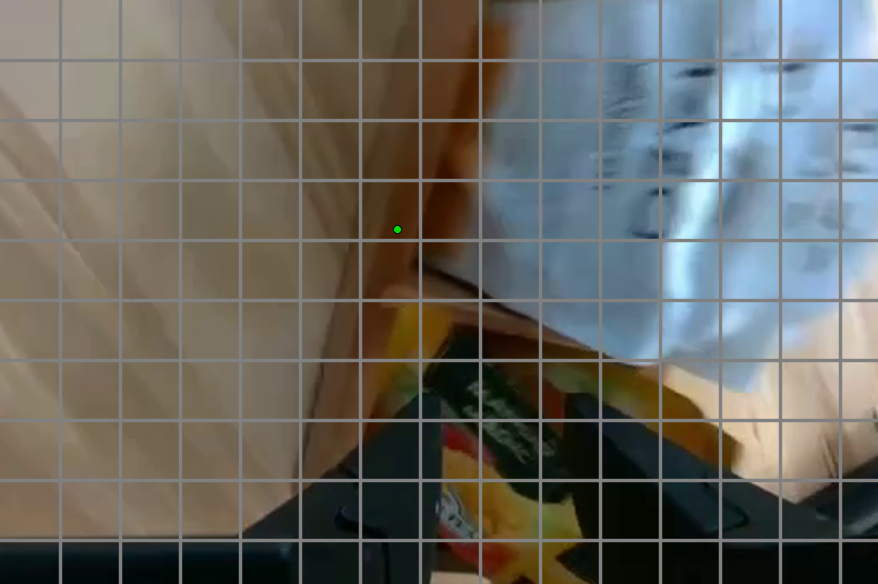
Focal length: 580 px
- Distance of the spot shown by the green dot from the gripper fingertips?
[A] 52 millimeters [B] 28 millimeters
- [A]
